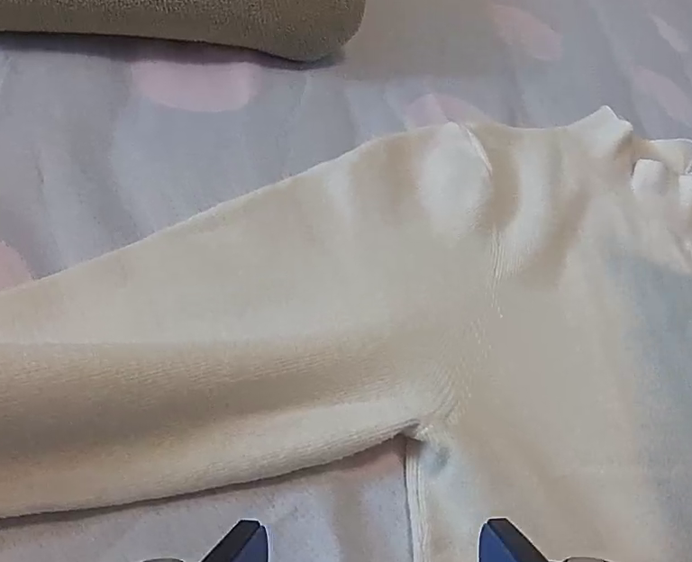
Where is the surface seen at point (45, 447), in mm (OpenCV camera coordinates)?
(-96, 50, 194)

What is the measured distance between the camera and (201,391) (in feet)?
0.724

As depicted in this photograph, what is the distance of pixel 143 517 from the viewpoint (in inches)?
8.11

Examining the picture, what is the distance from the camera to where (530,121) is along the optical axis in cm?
41.4

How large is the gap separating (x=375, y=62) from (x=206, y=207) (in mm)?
165

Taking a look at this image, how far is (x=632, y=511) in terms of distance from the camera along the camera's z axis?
0.265 meters

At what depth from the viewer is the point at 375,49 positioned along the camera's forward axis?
401mm

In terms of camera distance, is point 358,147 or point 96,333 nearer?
point 96,333

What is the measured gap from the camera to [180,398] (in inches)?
8.52

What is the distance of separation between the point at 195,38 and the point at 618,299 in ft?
0.869

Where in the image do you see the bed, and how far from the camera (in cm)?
(213, 73), 34.0 cm

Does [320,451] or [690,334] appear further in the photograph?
[690,334]

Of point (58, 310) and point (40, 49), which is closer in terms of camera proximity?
point (58, 310)

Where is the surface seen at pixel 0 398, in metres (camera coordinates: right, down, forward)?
(-0.106, 0.033, 0.184)

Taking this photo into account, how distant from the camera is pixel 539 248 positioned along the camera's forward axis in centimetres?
34.2

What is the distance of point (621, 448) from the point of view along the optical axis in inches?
11.19

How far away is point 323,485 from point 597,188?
0.260 metres

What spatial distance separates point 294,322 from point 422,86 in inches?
7.81
